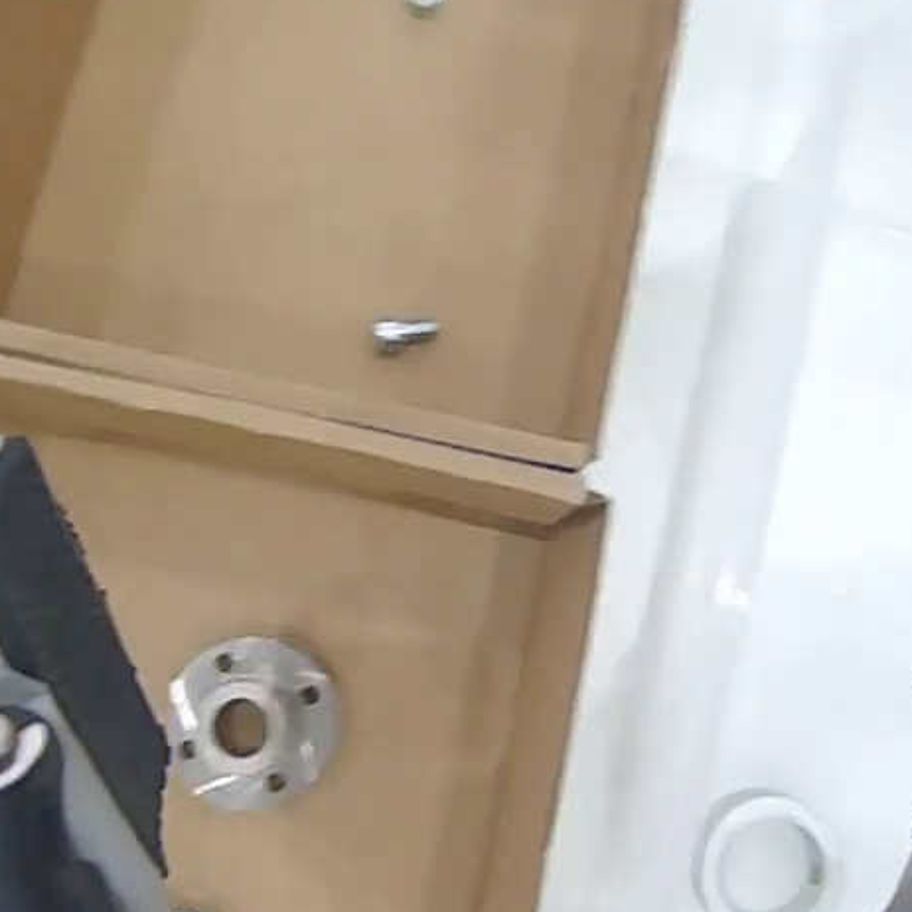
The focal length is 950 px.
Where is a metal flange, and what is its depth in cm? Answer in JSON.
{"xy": [255, 723], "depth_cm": 31.0}
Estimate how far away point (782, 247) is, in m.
0.354
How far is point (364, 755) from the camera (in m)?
0.316
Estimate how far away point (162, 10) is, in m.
0.342
